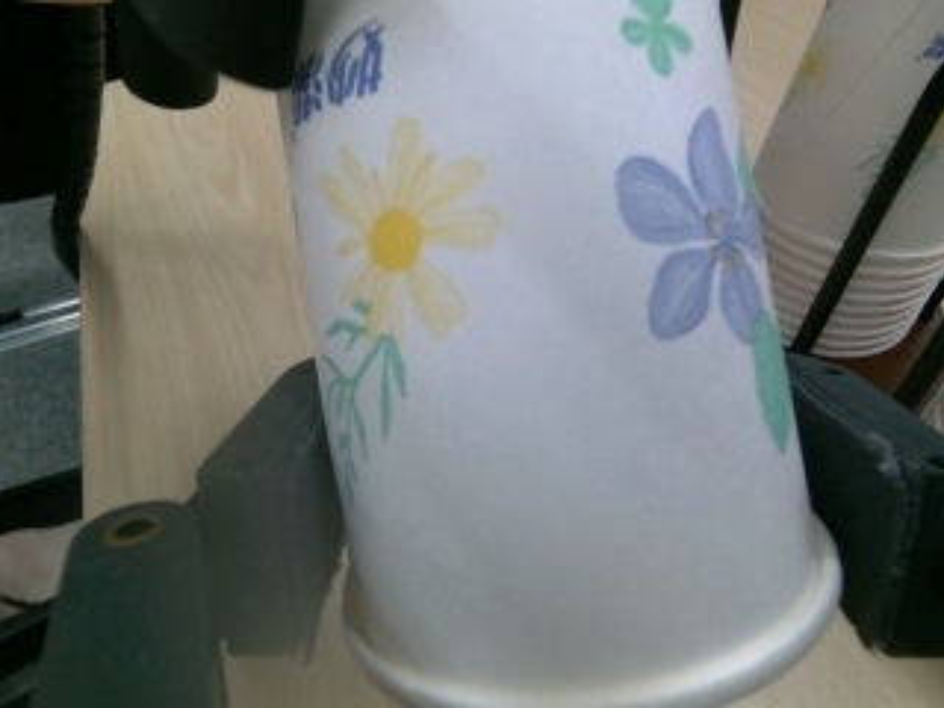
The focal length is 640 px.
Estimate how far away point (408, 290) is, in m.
0.064
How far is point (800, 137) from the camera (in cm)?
19.2
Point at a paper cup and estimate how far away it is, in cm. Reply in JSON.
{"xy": [597, 561], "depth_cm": 6.2}
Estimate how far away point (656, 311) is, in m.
0.062
